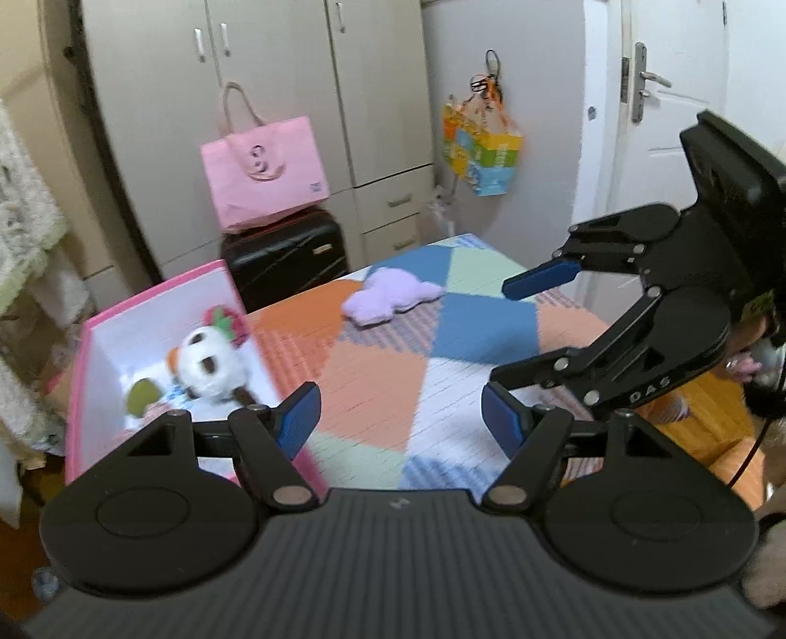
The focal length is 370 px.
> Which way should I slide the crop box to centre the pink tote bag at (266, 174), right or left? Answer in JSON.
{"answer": "left"}
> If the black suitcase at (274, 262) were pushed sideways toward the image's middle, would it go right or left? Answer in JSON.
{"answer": "right"}
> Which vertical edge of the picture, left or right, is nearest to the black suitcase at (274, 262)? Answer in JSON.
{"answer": "left"}
